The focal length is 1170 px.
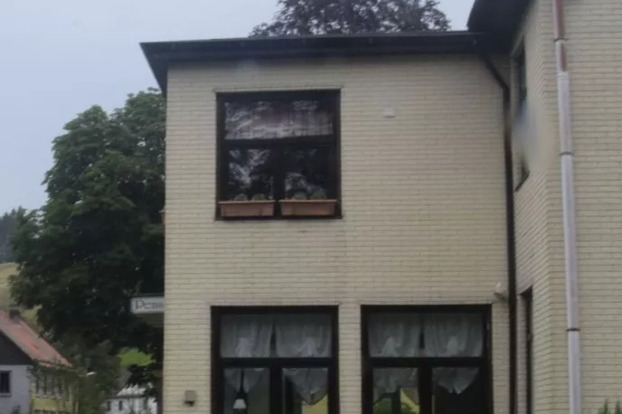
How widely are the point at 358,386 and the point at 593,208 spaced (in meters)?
3.46

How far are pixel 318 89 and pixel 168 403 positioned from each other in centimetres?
426

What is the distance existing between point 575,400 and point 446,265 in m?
2.96

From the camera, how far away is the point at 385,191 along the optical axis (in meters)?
14.3

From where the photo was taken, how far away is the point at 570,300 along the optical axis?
11834 millimetres

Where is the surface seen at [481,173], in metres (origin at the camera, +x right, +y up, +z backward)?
(2.01, 0.39, -14.32)

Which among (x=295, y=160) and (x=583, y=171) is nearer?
(x=583, y=171)

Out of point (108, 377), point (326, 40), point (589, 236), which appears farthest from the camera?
point (108, 377)

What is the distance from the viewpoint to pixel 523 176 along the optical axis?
13.7m

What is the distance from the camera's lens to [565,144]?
12.2 metres

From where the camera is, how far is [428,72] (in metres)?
14.6

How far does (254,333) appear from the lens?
14.0 m

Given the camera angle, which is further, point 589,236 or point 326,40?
point 326,40

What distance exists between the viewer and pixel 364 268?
14099mm

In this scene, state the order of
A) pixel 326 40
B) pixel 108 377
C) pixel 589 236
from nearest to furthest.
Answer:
pixel 589 236 < pixel 326 40 < pixel 108 377

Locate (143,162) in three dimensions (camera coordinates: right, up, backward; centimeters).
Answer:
(-419, 112, -2919)

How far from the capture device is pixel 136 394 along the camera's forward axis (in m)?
40.0

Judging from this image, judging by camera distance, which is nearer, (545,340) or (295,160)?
(545,340)

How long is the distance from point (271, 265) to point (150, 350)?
15.0 m

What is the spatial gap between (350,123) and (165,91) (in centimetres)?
238

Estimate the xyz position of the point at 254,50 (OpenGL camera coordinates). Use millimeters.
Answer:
(-700, 1897, -14445)

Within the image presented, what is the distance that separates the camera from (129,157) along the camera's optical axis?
29154 mm

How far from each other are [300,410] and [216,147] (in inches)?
133
